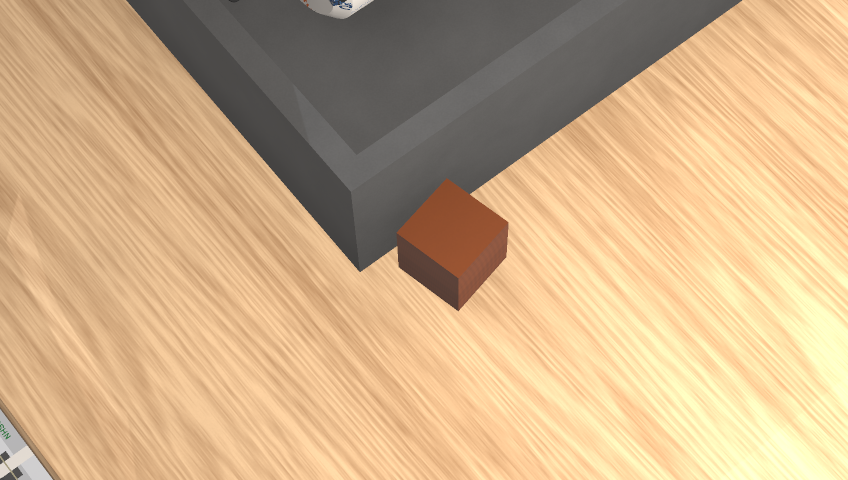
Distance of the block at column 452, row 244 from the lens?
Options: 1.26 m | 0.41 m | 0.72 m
0.72 m

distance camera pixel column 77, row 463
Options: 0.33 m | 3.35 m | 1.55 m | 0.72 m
0.72 m

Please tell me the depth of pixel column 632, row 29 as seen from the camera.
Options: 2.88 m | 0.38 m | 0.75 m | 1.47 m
0.75 m

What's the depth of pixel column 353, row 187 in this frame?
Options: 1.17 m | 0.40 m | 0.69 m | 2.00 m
0.69 m

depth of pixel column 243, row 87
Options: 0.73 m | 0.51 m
0.73 m

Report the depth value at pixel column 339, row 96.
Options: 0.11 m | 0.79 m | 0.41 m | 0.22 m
0.79 m

